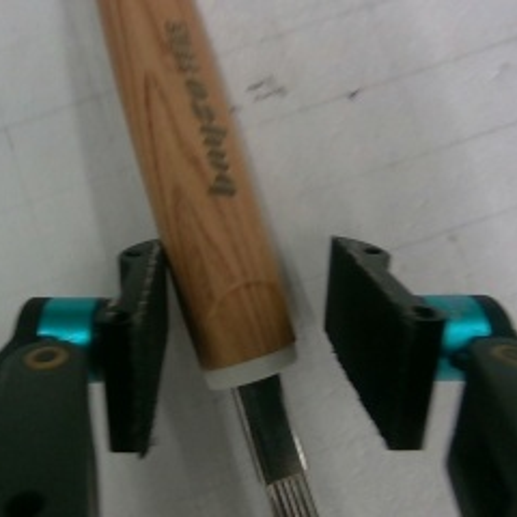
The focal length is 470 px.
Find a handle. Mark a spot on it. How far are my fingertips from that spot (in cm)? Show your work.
Where the fingertips would meet: at (236, 285), depth ≈ 11.2 cm
Handle: at (171, 82), depth ≈ 9.4 cm
Ahead = object depth − fingertip depth = 9.4 − 11.2 = -1.8 cm
Right of the fingertips ≈ -1.5 cm
Down from the fingertips ≈ -4.2 cm
Total distance = √(ahead² + right² + down²) = √((-1.8)² + (-1.5)² + (-4.2)²) = 4.8 cm
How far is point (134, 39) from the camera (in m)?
0.096
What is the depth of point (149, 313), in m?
0.074
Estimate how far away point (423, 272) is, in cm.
11.2
